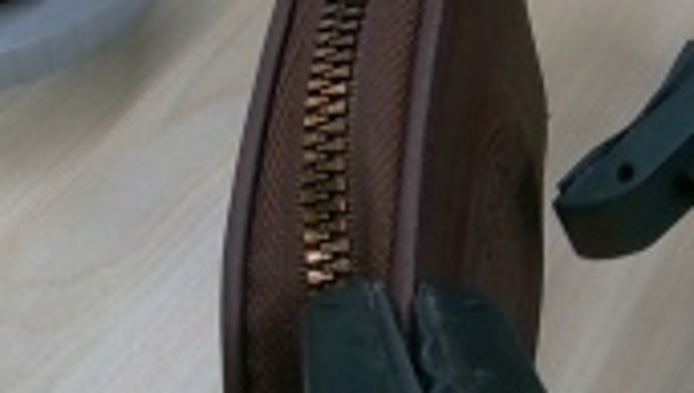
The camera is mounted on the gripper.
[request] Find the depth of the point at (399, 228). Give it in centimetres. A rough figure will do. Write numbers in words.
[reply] twelve centimetres
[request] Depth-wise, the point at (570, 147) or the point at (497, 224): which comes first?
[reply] the point at (497, 224)
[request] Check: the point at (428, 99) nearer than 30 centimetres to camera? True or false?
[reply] true
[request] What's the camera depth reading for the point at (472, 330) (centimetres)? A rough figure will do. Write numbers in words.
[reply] nine centimetres
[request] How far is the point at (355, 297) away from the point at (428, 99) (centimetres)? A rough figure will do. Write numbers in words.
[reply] three centimetres
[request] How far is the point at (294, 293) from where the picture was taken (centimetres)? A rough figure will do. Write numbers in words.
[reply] twelve centimetres
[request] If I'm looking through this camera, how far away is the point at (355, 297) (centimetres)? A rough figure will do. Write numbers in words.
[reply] eleven centimetres
